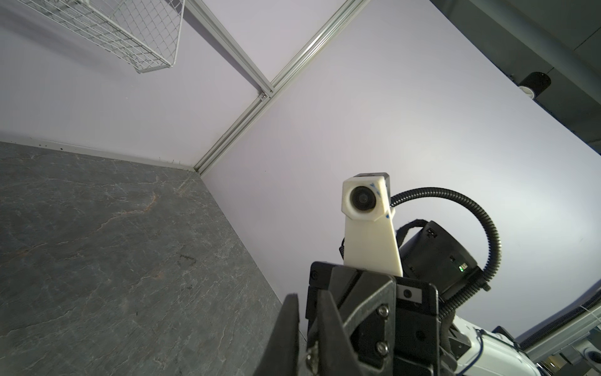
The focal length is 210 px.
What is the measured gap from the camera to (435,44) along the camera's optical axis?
66.0 cm

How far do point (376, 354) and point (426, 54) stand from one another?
0.80 m

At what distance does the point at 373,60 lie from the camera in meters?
0.70

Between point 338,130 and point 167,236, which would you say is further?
point 338,130

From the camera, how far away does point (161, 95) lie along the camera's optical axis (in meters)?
0.53

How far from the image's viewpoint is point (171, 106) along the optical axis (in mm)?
563

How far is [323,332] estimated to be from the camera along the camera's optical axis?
0.230 ft

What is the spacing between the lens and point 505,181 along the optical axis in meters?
0.60

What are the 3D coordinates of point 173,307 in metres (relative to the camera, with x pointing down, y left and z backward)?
(0.216, 0.248, -0.398)

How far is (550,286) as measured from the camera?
0.57 m

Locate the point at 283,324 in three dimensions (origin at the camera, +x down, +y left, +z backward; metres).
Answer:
(0.045, 0.007, -0.073)

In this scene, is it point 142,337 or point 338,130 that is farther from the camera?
point 338,130

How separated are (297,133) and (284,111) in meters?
0.09

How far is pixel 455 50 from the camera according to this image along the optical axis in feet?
2.12

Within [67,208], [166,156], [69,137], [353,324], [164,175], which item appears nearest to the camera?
[353,324]

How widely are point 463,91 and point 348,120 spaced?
34.2cm

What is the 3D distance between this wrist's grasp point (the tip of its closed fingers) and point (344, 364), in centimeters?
3.7

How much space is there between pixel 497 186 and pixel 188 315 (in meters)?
0.83

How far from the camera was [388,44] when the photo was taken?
691 mm

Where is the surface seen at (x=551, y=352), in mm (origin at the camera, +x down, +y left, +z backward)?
(411, -645, -551)

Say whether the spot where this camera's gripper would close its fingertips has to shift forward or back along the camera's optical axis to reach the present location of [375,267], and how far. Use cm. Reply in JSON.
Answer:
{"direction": "forward", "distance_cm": 6.8}

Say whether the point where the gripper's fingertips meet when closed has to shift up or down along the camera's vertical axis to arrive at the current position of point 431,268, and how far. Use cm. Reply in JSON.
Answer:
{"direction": "down", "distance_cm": 2.6}

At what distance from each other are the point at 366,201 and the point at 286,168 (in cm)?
59.0

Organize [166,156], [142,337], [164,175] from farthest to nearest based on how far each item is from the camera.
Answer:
[166,156]
[164,175]
[142,337]

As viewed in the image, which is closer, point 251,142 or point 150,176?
point 150,176

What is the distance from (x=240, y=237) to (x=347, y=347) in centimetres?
73.6

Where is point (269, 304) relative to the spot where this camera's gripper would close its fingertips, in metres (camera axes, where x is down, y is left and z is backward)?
(0.276, 0.100, -0.523)
